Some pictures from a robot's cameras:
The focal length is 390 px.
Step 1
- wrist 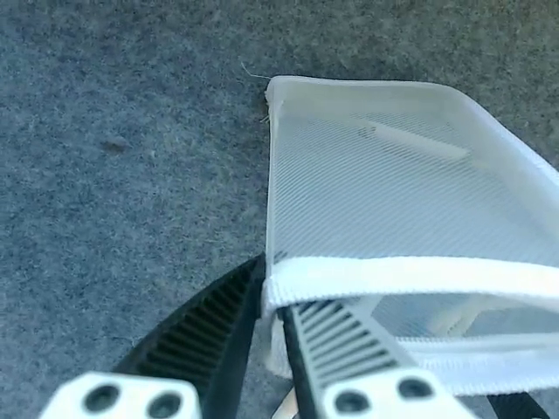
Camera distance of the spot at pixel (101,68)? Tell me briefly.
11.5 in, roughly.
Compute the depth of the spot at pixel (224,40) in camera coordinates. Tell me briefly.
It's about 11.6 in away.
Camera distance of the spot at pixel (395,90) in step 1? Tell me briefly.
I'd estimate 11.0 in.
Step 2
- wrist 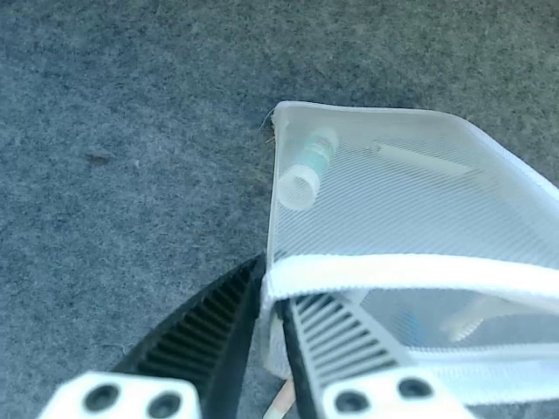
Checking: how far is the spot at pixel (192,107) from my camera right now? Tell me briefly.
I'd estimate 11.7 in.
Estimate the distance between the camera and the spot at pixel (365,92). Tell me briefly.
It's roughly 11.8 in from the lens.
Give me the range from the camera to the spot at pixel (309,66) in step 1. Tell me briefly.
11.5 in from the camera.
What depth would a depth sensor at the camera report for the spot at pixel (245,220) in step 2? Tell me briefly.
Roughly 11.4 in from the viewpoint.
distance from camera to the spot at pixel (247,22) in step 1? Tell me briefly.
Close to 11.6 in.
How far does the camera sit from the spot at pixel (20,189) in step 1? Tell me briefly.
11.1 in from the camera.
